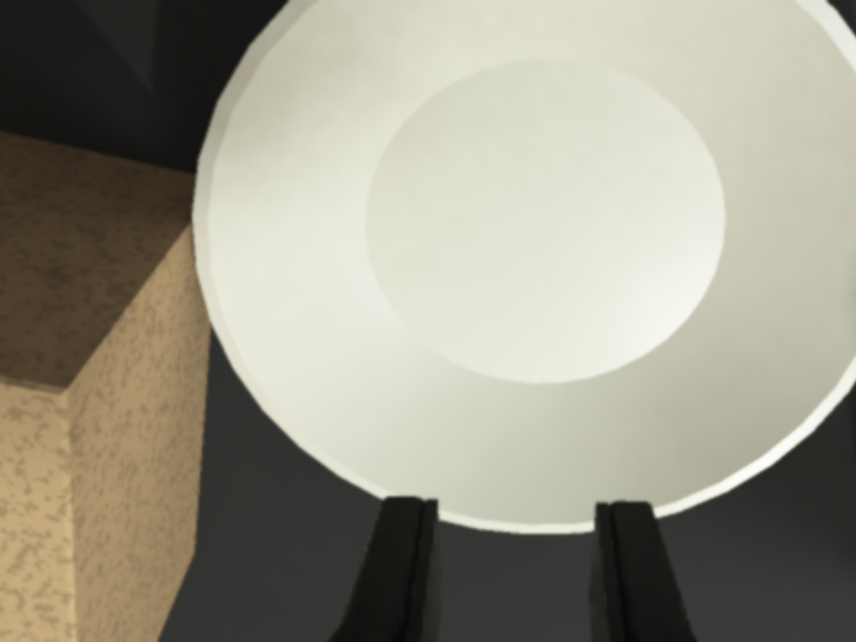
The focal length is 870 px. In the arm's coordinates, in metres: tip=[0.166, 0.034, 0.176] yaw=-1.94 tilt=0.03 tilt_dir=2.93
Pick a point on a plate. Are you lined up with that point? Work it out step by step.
Plate: pixel (551, 243)
Spot straight below the gripper: (518, 231)
Error right in the image ≈ 0.007 m
Error up in the image ≈ -0.002 m
Image right, in the arm's axes = (cos(yaw), sin(yaw)) = (cos(-1.94), sin(-1.94)) = (-0.361, -0.933)
Image up, in the arm's axes = (-sin(yaw), cos(yaw)) = (0.933, -0.361)
Move = error right × image right + error up × image up = 0.007 × (-0.361, -0.933) + (-0.002) × (0.933, -0.361) = (-0.004, -0.006) m
New position = tip + move = (0.166, 0.034) + (-0.004, -0.006) = (0.162, 0.028) m
Length of the move = √((-0.004)² + (-0.006)²) = 0.007 m
Lined up (within 0.02 m)? 0.007 < 0.02, so yes
